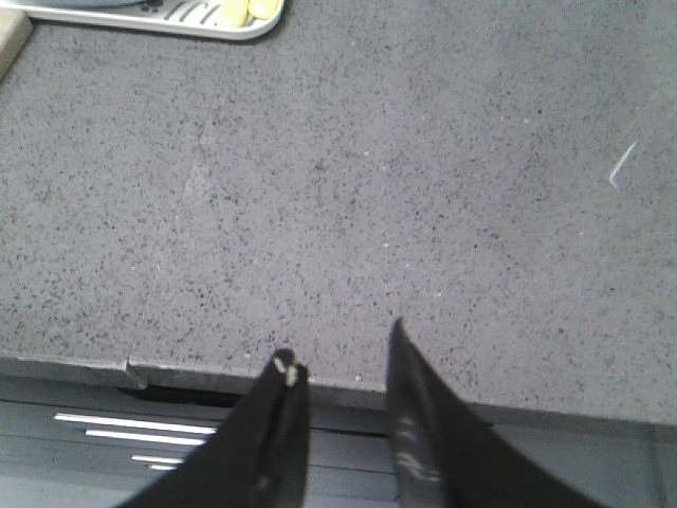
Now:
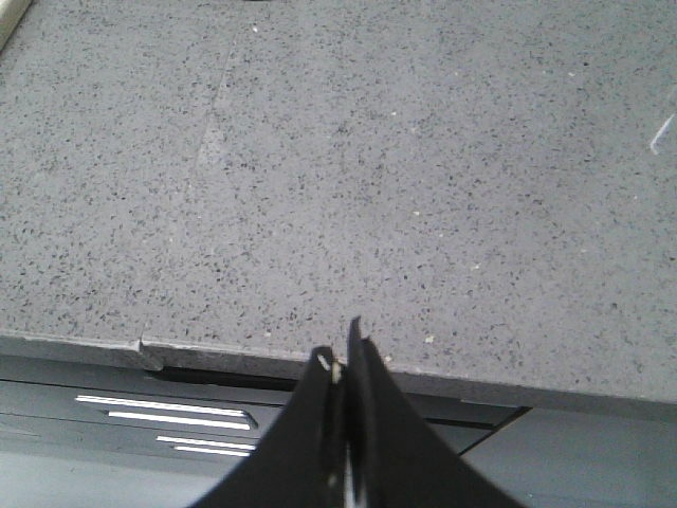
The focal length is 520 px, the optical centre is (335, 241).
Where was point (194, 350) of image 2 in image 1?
[177, 370]
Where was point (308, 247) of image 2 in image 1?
[286, 274]
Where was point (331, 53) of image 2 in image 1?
[310, 96]
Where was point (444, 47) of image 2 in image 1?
[413, 93]
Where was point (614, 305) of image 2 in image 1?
[560, 330]
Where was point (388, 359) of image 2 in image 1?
[358, 378]
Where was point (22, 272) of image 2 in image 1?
[16, 296]
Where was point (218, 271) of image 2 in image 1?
[202, 296]
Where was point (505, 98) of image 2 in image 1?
[466, 141]
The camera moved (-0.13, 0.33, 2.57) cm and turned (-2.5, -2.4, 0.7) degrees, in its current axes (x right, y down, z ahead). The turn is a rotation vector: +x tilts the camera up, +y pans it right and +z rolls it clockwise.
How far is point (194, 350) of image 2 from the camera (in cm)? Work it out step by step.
Same point in image 1: (177, 370)
Lens distortion: small
Without the rotation = (177, 370) rotated by (2.5, 2.4, -0.7) degrees = (203, 347)
Shift in x = 203 - 194 = 9 px, too small to triangulate
Depth ~ 25.3 cm
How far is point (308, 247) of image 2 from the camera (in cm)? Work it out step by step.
Same point in image 1: (286, 274)
Lens distortion: small
Without the rotation = (286, 274) rotated by (2.5, 2.4, -0.7) degrees = (308, 252)
Shift in y = 252 - 247 = 5 px, too small to triangulate
Depth ~ 27.8 cm
